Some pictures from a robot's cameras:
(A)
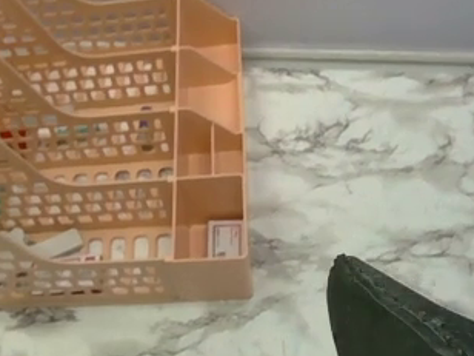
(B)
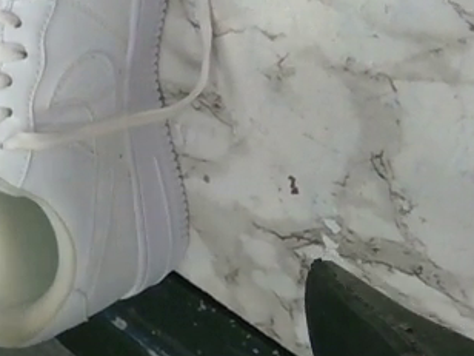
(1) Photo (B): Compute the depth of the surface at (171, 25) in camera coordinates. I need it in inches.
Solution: About 13.3 in
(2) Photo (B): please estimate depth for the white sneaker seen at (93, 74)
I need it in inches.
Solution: About 11.6 in
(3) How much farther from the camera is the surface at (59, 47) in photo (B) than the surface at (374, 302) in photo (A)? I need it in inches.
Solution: 6.4 in
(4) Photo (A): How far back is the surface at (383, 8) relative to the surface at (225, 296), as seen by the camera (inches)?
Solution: About 4.6 in
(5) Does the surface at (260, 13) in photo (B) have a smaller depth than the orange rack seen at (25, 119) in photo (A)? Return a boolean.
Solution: True
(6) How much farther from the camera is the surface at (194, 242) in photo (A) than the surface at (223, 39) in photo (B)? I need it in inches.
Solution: 13.1 in
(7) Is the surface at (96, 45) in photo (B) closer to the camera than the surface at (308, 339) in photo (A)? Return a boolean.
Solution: True
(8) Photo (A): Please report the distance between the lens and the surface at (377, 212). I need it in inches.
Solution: About 26.5 in
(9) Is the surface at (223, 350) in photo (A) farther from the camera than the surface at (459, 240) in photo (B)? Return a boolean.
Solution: True
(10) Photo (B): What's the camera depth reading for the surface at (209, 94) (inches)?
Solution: About 13.4 in
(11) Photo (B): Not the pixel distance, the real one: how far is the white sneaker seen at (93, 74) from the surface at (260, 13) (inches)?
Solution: About 3.2 in
